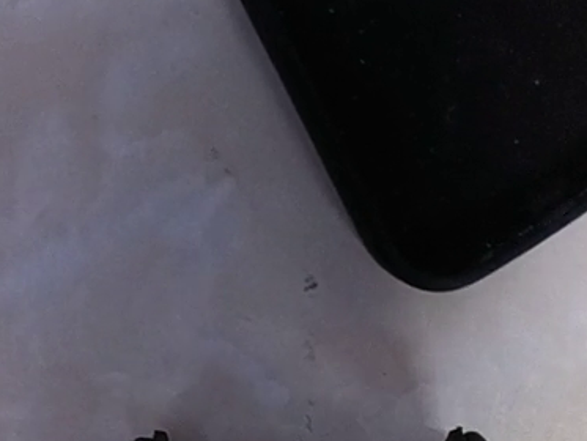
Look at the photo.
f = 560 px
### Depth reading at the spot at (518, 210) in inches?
4.0in

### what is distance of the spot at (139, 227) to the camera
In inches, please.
3.9in

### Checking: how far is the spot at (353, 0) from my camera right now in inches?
3.8in

